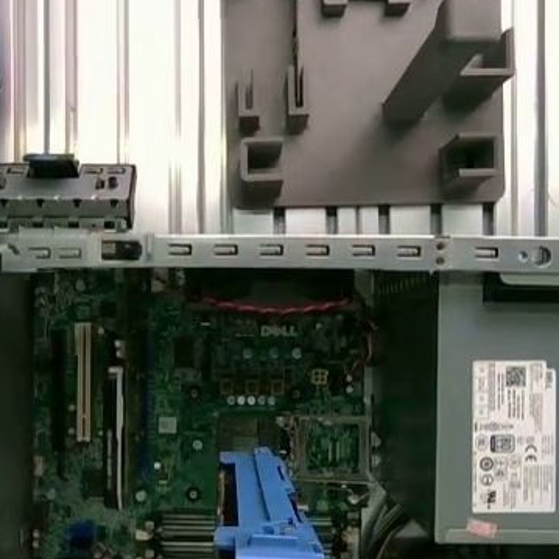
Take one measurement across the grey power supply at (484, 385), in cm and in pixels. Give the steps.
Physical span ≈ 12.2 cm
Edges: (483, 539), (486, 300)
Span in the image = √((486 − 483)² + (539 − 300)²) = 239 px
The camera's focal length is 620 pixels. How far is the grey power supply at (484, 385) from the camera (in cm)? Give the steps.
Distance from the camera = focal length × physical span / span in the image = 620 × 12.2 / 239 = 31.6 cm
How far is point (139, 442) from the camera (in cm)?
42.3
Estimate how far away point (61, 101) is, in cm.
46.6
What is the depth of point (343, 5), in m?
0.445
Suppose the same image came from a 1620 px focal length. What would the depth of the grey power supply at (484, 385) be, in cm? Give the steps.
Distance from the camera = focal length × physical span / span in the image = 1620 × 12.2 / 239 = 82.7 cm
